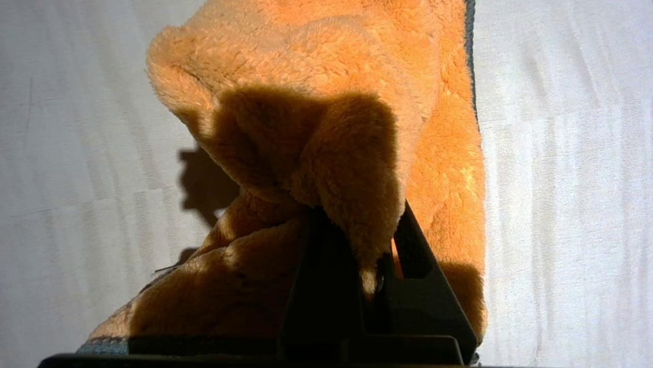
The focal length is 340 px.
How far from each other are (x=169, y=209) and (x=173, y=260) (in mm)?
21

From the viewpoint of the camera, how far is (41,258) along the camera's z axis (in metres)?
0.131

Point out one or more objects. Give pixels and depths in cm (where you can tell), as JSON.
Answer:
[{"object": "cloth", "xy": [357, 169]}, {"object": "tabletop", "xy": [564, 153], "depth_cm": 15.1}]

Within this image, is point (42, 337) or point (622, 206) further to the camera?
point (622, 206)

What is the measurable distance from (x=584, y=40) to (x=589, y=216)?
8.0cm

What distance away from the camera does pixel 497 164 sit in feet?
0.485

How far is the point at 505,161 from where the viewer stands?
0.148 m

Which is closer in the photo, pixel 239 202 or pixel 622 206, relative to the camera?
pixel 239 202

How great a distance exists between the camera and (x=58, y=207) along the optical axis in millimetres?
131

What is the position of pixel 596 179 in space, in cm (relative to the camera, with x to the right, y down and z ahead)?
(12.5, -0.2, 15.4)

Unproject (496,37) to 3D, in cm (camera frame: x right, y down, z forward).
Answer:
(7.3, -6.3, 14.5)

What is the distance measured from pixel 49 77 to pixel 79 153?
0.030 metres

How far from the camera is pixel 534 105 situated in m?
0.148

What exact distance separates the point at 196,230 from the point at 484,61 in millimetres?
141

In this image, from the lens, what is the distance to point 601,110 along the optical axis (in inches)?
5.98

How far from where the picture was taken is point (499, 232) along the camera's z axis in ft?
0.493

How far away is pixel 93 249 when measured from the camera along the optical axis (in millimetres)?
133
